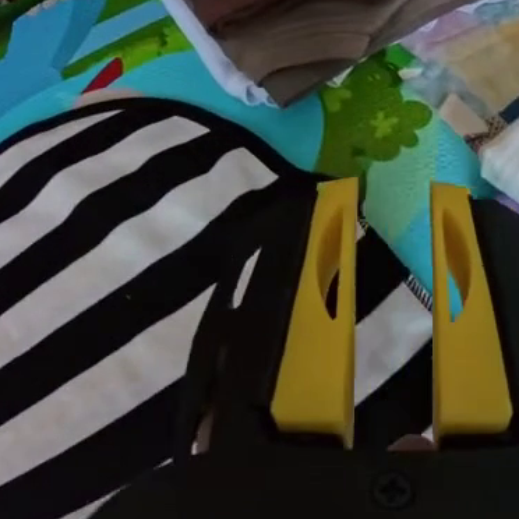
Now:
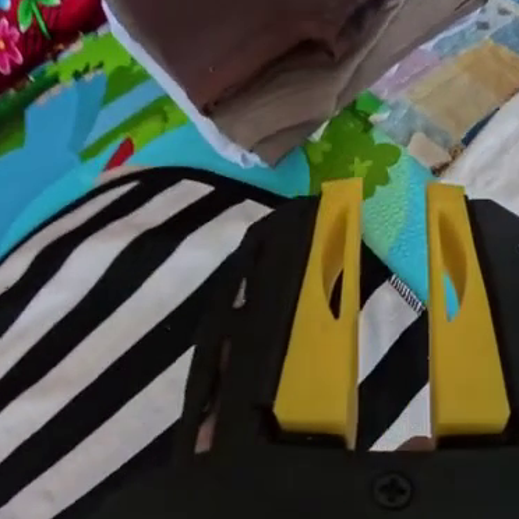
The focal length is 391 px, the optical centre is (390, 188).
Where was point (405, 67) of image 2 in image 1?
[443, 25]
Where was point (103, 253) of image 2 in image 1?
[66, 195]
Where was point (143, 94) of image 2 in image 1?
[143, 13]
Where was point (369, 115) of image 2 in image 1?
[398, 68]
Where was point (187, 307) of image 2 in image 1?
[155, 264]
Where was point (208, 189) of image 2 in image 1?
[200, 130]
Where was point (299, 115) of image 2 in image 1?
[323, 51]
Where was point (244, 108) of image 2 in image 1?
[260, 32]
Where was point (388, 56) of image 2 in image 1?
[429, 7]
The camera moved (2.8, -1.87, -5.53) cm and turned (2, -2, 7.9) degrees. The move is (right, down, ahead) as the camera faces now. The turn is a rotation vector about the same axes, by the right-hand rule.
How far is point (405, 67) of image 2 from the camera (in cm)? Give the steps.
Same point in image 1: (443, 25)
Lens distortion: too large to triangulate
Depth by eye: about 44.5 cm
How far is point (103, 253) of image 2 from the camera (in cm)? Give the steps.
Same point in image 1: (66, 195)
Lens distortion: too large to triangulate
Depth by eye: about 31.2 cm
